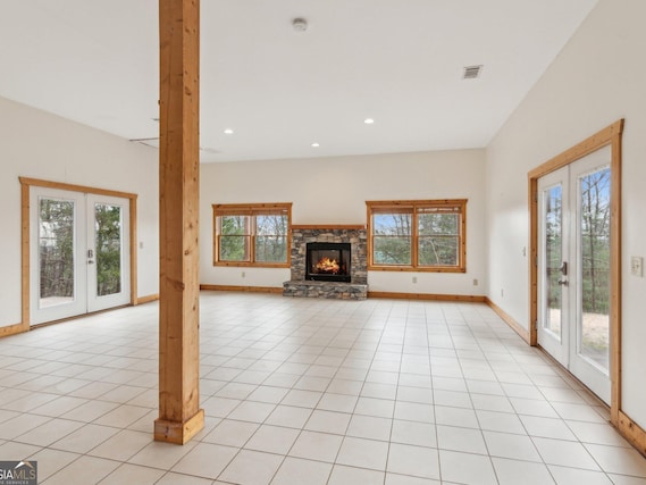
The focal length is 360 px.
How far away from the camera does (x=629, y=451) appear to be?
2.16 metres

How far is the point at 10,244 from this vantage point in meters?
4.72

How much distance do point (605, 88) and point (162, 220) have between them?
3.22 m

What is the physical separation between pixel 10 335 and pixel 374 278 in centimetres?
587

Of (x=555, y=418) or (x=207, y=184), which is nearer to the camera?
(x=555, y=418)

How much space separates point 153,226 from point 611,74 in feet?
23.7

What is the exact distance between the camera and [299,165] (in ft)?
26.2

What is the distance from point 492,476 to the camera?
193 cm

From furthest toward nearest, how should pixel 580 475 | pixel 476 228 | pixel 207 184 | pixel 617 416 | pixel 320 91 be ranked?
pixel 207 184 → pixel 476 228 → pixel 320 91 → pixel 617 416 → pixel 580 475

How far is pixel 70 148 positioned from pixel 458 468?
6.37 m

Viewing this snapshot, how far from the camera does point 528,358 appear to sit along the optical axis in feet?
12.5

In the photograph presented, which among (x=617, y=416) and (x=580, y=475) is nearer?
(x=580, y=475)

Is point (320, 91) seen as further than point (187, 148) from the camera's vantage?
Yes

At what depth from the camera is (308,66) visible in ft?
12.2

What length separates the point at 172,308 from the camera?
2260mm

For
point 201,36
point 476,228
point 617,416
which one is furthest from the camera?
point 476,228

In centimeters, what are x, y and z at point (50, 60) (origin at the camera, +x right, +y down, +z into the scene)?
(-275, -184, 367)

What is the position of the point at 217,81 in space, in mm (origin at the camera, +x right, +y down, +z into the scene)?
(-1198, -1833, 4100)

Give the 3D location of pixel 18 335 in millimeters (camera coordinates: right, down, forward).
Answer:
(-3935, 1204, 4707)

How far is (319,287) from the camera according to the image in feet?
24.5

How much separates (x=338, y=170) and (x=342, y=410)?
18.9 ft

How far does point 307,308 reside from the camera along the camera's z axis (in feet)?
21.2

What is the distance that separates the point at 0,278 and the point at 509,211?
6910mm
